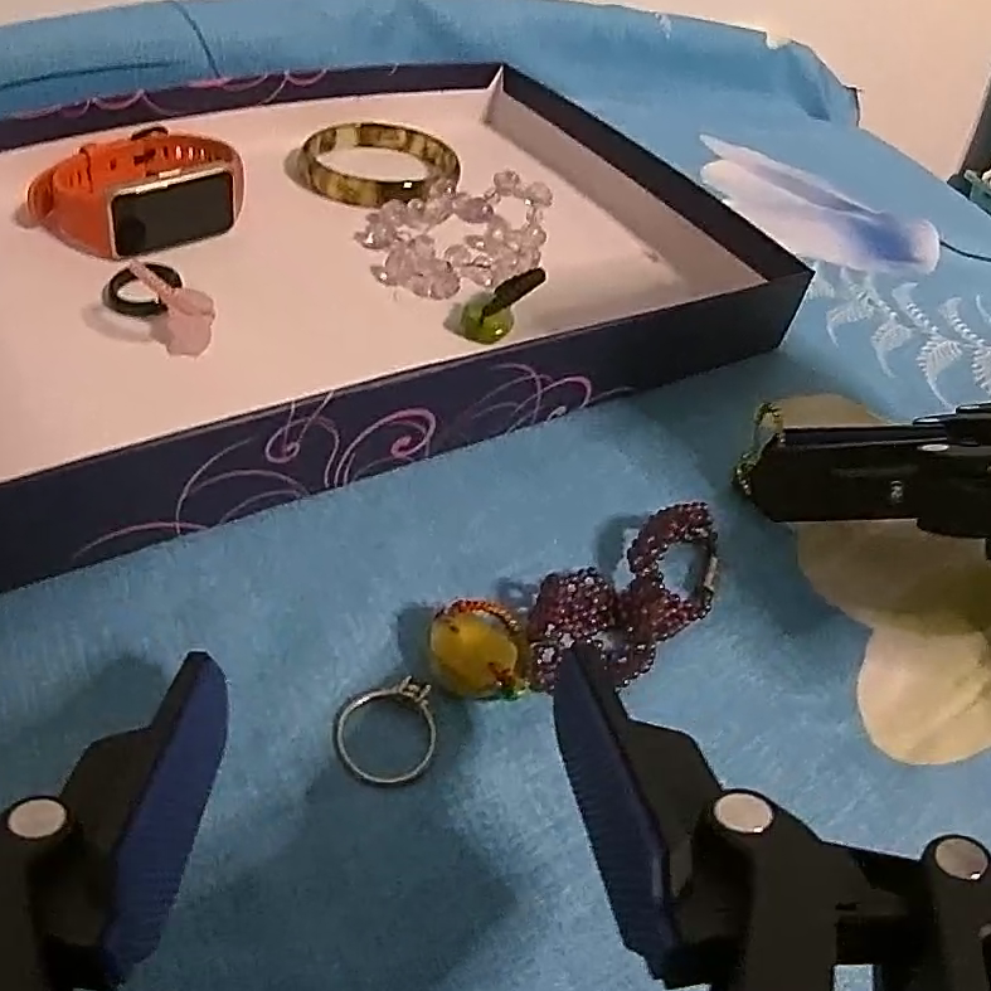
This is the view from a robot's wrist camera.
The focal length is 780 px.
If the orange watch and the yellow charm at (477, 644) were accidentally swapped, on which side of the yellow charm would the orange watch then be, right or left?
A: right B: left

A: right

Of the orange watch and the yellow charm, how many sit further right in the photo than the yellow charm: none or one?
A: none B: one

A: none

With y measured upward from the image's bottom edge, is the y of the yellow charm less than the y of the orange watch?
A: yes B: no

A: yes

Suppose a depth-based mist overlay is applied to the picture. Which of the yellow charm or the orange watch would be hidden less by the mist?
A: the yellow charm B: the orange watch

A: the yellow charm

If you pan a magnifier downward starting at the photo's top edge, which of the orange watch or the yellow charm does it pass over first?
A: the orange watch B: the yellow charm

A: the orange watch

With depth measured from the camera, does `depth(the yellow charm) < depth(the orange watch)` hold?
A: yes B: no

A: yes

